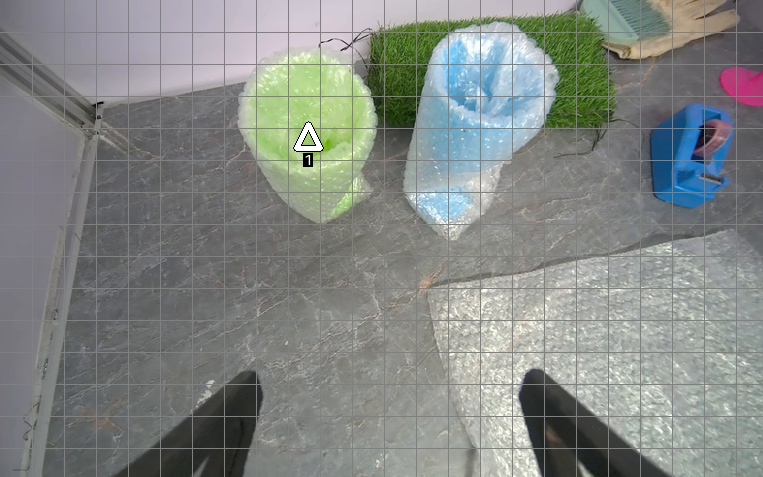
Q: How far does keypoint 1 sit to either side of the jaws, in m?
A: left: 0.063
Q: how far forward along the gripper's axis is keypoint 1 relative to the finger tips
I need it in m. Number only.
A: 0.166
